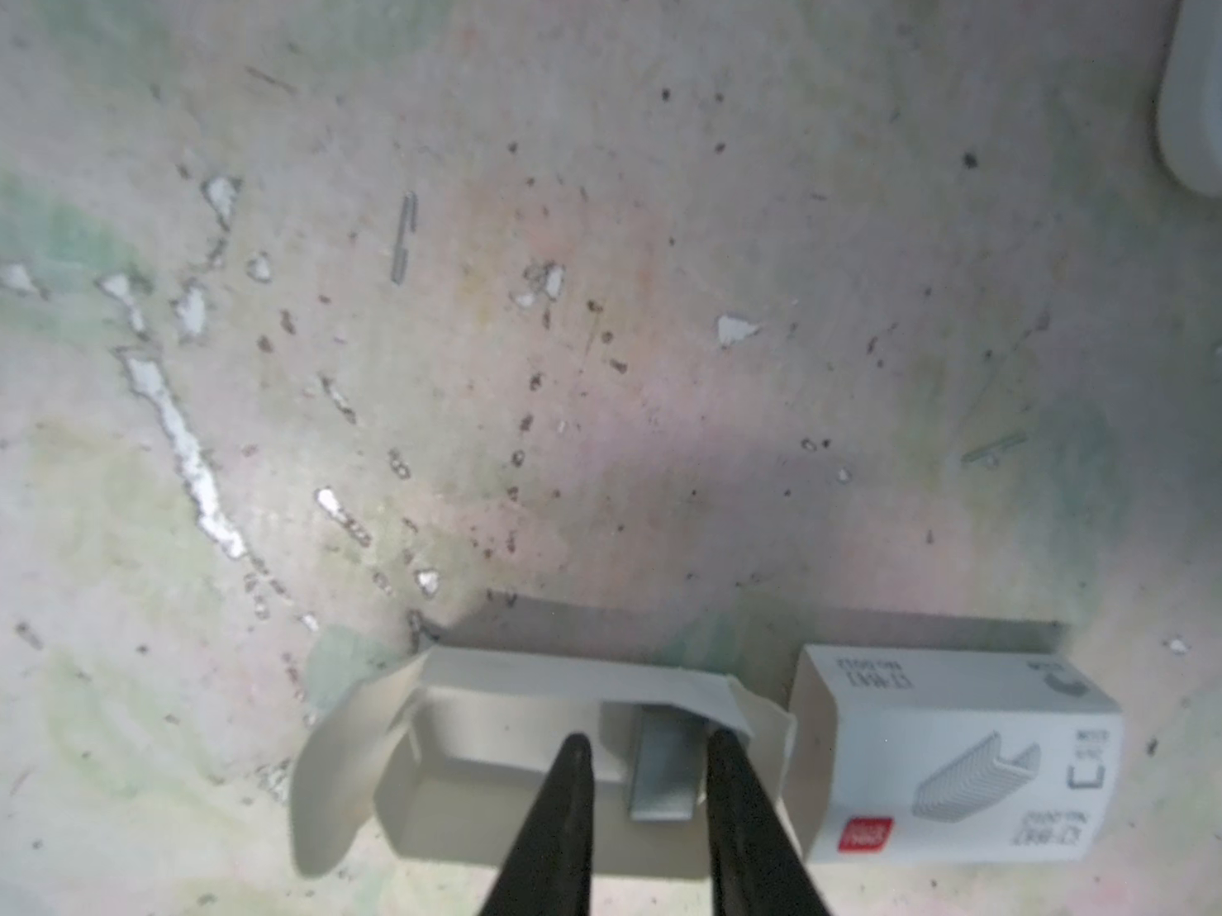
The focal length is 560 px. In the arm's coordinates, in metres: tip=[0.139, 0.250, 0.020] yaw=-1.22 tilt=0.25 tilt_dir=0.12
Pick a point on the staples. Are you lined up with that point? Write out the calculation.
Staples: pixel (660, 769)
Spot straight below the gripper: (637, 762)
Offset right in the image: about 0.004 m
Offset up in the image: about 0.000 m
Image right, in the arm's axes = (cos(yaw), sin(yaw)) = (cos(-1.22), sin(-1.22)) = (0.344, -0.939)
Image up, in the arm's axes = (-sin(yaw), cos(yaw)) = (0.939, 0.344)
Move = offset right * image right + offset up * image up = 0.004 * (0.344, -0.939) + 0.000 * (0.939, 0.344) = (0.001, -0.004) m
Goal = tip + move = (0.139, 0.250) + (0.001, -0.004) = (0.140, 0.246) m
Length of the move = sqrt(0.001^2 + (-0.004)^2) = 0.004 m
Lined up (within 0.02 m)? 0.004 < 0.02, so yes
